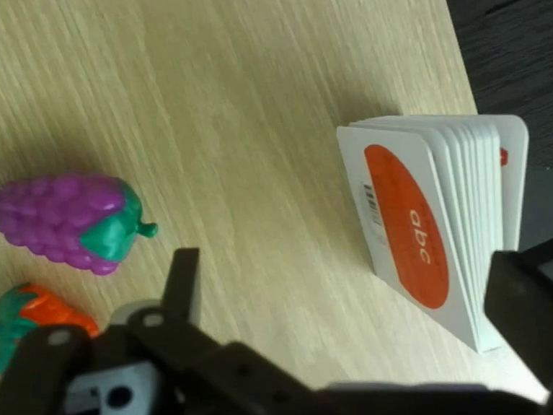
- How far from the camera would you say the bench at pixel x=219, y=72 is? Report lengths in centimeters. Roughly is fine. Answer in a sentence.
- Along the camera's viewing axis, the bench at pixel x=219, y=72 is 27 cm out.
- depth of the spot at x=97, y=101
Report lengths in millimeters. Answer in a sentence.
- The spot at x=97, y=101 lies at roughly 258 mm from the camera.
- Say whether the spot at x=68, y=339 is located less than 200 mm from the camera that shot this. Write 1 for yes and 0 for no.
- 1
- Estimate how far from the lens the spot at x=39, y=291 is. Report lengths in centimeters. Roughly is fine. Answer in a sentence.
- The camera is separated from the spot at x=39, y=291 by 25 cm.
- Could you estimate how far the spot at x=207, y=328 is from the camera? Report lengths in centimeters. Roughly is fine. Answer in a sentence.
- In camera coordinates, the spot at x=207, y=328 has a depth of 29 cm.
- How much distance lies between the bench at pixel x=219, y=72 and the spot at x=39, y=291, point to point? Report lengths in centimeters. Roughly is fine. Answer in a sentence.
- A straight line from the bench at pixel x=219, y=72 to the spot at x=39, y=291 would be 14 cm long.
